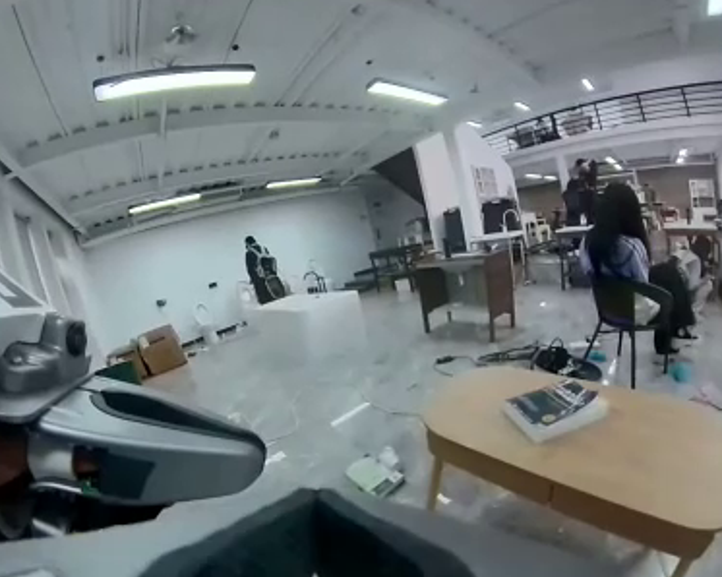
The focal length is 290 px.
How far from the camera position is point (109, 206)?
12.025 feet

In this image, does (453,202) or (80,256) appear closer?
(80,256)

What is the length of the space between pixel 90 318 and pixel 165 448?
4.907m

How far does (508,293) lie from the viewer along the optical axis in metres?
2.642

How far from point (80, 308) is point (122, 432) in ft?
15.275

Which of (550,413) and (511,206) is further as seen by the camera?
(511,206)

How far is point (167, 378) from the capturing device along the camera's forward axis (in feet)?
10.940

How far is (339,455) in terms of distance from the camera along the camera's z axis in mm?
1398

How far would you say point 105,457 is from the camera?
0.080m

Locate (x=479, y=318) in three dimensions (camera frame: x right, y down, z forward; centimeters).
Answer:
(131.2, 30.2, 318.6)

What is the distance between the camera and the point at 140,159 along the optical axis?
310.6cm

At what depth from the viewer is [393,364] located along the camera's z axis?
245.4cm

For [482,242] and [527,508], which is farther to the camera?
[482,242]

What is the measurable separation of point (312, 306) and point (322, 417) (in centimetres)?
127.3

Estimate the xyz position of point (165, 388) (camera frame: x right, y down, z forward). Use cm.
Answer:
(-242.8, 117.6, 298.9)

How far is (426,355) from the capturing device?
252.3 cm

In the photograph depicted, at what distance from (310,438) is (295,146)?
4554 mm
